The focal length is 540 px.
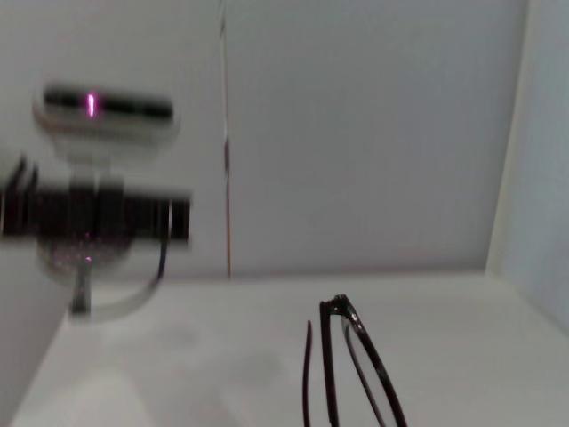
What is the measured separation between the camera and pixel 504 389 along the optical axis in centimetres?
59.3

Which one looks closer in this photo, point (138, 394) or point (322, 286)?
point (138, 394)

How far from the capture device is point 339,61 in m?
0.720

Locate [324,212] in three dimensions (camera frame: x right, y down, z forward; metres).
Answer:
(0.049, -0.004, 0.789)

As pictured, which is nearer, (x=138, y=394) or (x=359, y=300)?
(x=138, y=394)

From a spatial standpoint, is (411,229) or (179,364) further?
(411,229)

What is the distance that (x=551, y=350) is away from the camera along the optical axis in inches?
26.37

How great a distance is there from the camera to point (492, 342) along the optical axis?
2.224ft

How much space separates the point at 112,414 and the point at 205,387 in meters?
0.094

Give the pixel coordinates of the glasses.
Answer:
(356, 364)

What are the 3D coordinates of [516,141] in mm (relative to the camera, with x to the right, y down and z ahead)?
(312, -100, 748)

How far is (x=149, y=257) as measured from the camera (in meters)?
0.776

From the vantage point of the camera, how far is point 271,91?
2.360 feet

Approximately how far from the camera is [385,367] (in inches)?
24.13

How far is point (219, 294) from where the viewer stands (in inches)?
29.78

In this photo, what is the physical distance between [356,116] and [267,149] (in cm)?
13.3

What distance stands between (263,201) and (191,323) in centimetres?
19.9

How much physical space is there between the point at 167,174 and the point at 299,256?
228mm
